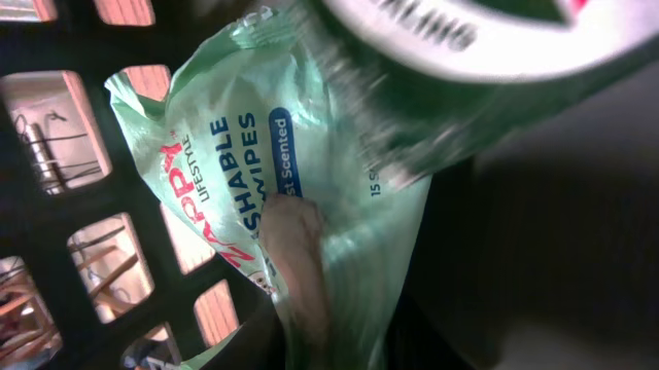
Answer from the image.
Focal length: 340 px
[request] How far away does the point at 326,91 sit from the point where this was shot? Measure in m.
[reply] 0.063m
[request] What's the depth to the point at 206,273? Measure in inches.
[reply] 4.1in
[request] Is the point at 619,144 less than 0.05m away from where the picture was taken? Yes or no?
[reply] no
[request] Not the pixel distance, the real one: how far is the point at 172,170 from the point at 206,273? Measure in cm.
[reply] 4.2cm
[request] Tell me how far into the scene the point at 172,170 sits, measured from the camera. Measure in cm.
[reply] 7.7cm
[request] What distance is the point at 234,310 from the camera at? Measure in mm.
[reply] 114mm
